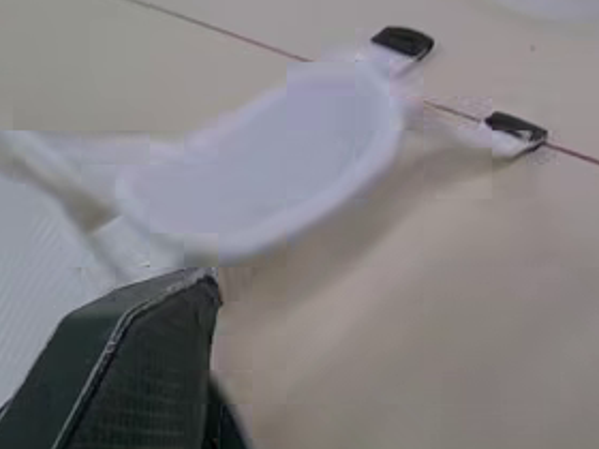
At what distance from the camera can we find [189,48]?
0.376 meters

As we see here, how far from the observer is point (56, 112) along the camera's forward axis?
335 millimetres

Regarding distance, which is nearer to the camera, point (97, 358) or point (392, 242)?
point (97, 358)

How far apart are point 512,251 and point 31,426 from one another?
213 millimetres

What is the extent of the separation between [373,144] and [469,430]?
0.301 feet

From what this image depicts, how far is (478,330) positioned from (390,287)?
31mm

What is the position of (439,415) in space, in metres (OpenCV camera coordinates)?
(0.036, 0.049, 0.212)

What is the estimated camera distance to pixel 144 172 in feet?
0.853

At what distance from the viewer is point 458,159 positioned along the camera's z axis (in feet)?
0.986

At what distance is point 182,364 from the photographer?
0.091 m

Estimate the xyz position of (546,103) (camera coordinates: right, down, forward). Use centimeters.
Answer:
(9.9, -4.9, 32.6)

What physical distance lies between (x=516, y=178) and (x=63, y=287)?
0.164 m

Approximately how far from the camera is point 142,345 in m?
0.081

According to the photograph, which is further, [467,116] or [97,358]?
[467,116]

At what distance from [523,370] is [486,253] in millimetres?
50

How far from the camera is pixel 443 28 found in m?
0.379

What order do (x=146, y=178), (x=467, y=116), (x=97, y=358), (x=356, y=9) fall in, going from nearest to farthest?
1. (x=97, y=358)
2. (x=146, y=178)
3. (x=467, y=116)
4. (x=356, y=9)

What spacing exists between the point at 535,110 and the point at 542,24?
0.258 feet

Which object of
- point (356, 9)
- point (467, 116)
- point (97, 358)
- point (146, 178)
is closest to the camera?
point (97, 358)

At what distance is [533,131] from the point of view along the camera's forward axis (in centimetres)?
30.8

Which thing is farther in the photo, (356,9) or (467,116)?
(356,9)

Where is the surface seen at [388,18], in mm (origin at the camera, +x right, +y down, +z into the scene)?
(42, -97, 391)

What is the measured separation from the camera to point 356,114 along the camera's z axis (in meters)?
0.265
